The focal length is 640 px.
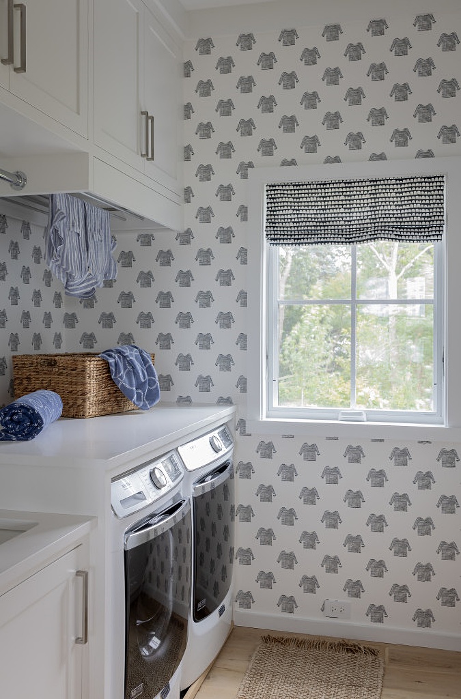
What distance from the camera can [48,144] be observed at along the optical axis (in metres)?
1.80

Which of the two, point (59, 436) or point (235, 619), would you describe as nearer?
point (59, 436)

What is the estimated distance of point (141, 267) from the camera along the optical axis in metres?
2.87

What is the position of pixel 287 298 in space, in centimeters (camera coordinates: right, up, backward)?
(25, 22, -281)

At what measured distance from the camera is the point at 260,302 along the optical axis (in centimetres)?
273

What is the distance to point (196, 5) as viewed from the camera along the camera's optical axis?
270 cm

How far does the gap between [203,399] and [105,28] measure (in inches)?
58.5

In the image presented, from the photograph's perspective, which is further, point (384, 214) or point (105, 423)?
point (384, 214)

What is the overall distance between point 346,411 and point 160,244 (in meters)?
1.09

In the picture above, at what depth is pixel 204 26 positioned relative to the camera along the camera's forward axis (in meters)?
2.75

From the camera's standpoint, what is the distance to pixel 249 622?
276 centimetres

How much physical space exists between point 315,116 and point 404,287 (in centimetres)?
81

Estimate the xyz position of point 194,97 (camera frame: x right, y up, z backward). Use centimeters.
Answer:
(-15, 110, -280)

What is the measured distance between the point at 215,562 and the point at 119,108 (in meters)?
1.65

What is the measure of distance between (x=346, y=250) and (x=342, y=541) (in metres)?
1.23

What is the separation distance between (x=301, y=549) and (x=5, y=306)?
155 centimetres

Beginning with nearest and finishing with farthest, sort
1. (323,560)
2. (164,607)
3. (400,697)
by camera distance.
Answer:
(164,607)
(400,697)
(323,560)

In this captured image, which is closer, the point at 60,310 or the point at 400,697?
the point at 400,697

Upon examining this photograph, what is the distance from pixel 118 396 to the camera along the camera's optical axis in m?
2.39

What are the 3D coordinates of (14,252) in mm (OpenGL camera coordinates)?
(-811, 362, -2408)

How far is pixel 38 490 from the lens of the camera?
5.21ft

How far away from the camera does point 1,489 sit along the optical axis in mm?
1611

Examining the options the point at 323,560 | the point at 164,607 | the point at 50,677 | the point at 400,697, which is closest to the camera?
the point at 50,677
